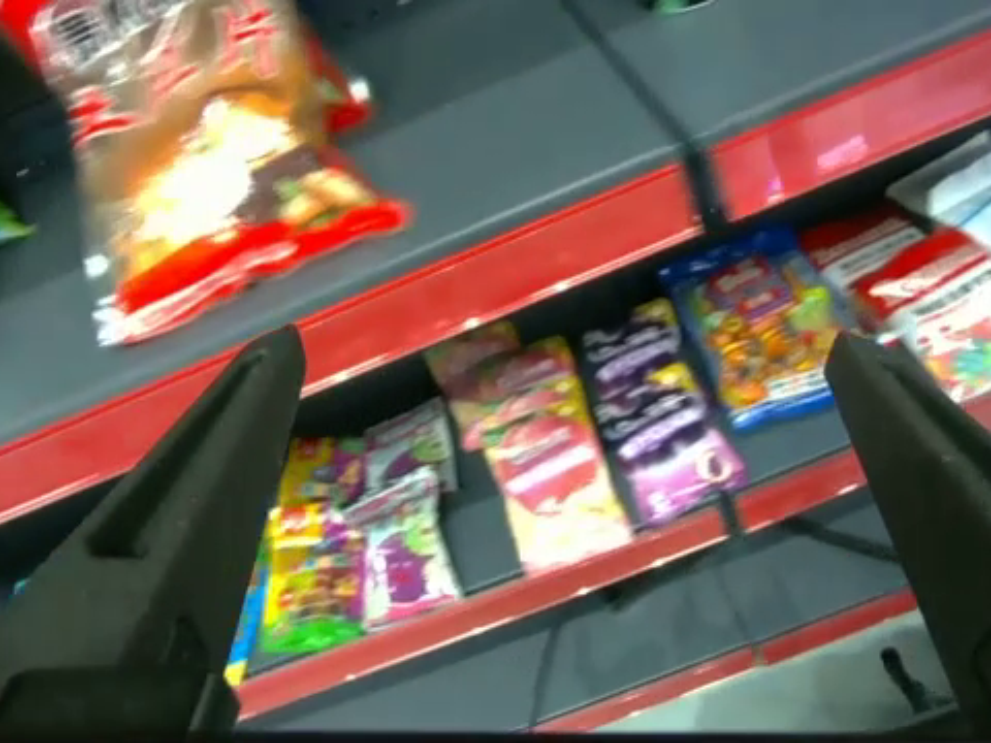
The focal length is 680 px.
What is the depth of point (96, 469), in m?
0.394
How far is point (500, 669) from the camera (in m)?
1.015
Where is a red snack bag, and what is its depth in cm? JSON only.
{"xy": [211, 145], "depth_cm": 36.5}
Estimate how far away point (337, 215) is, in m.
0.377
